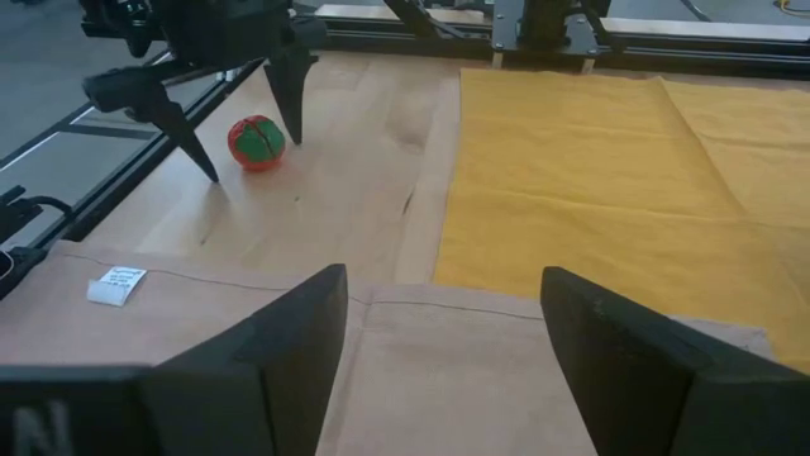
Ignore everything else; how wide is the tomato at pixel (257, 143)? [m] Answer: 0.042 metres.
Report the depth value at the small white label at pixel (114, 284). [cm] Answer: 26.3 centimetres.
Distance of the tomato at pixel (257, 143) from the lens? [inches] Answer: 13.0 inches.
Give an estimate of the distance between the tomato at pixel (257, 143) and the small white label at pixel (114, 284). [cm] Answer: 14.1 centimetres.
